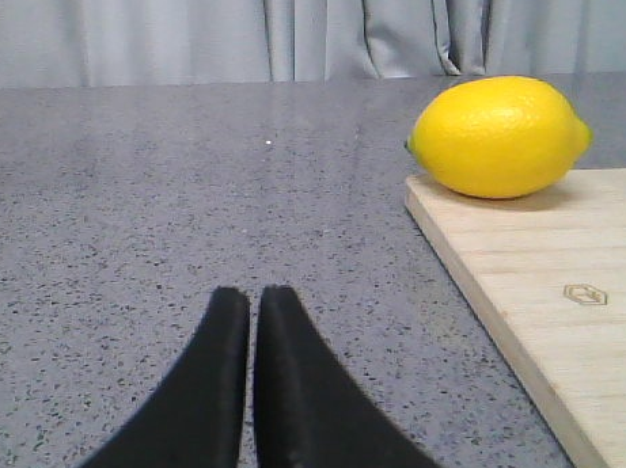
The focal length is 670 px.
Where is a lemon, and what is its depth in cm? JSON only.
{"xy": [496, 137], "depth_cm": 34.4}
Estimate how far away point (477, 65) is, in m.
0.731
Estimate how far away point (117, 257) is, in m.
0.359
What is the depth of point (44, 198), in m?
0.435
